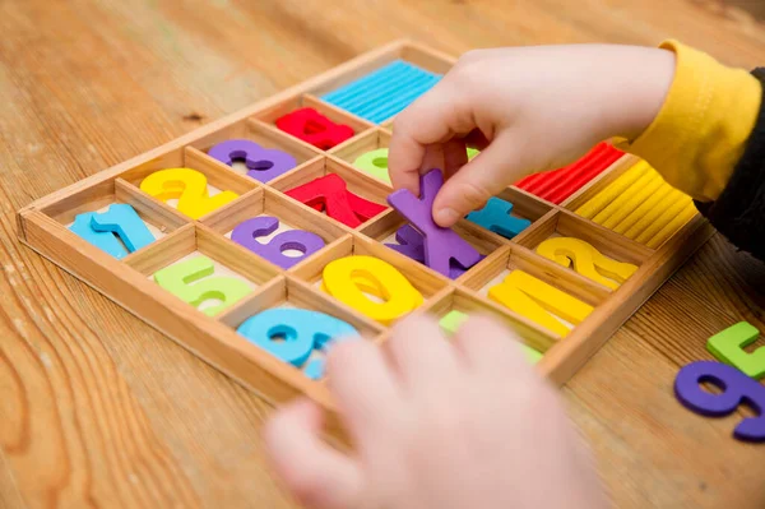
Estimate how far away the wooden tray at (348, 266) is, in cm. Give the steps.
Endpoints: (19, 214), (704, 236)
True span: about 21.8 cm
Apparent span = sqrt((704 - 19)^2 + (236 - 214)^2) = 685 px
Focal length: about 1690 px
Depth = focal length * true span / apparent span = 1690 * 21.8 / 685 = 53.8 cm
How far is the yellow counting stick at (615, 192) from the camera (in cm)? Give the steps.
Endpoints: (580, 216), (646, 165)
True span: about 2.9 cm
Apparent span = sqrt((646 - 580)^2 + (216 - 165)^2) = 83 px
Depth = focal length * true span / apparent span = 1690 * 2.9 / 83 = 59.0 cm
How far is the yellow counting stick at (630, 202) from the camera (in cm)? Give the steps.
Endpoints: (601, 225), (658, 176)
True span: about 2.6 cm
Apparent span = sqrt((658 - 601)^2 + (225 - 176)^2) = 75 px
Depth = focal length * true span / apparent span = 1690 * 2.6 / 75 = 58.6 cm
